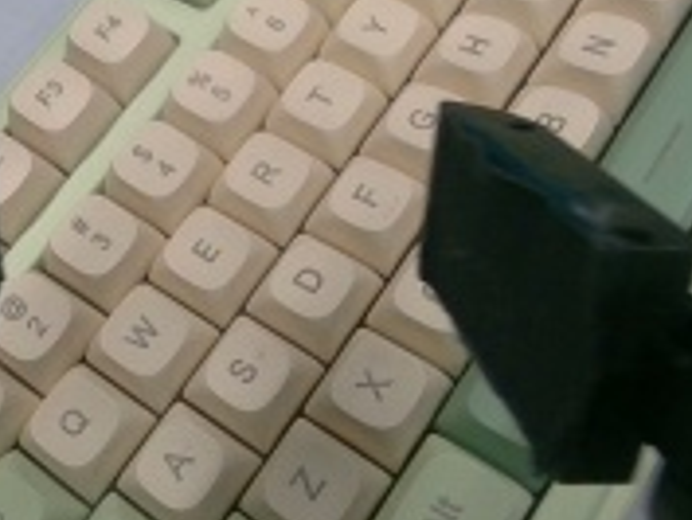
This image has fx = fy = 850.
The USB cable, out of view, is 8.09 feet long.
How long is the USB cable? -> 8.09 feet
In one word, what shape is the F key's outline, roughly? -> Square
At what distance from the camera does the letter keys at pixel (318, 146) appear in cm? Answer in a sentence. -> It's roughly 16.2 centimeters from the lens.
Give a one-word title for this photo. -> Keyboard
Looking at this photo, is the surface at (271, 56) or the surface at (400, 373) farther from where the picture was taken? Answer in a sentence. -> The surface at (271, 56) is the farther one.
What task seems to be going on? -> Pressing keyboard keys
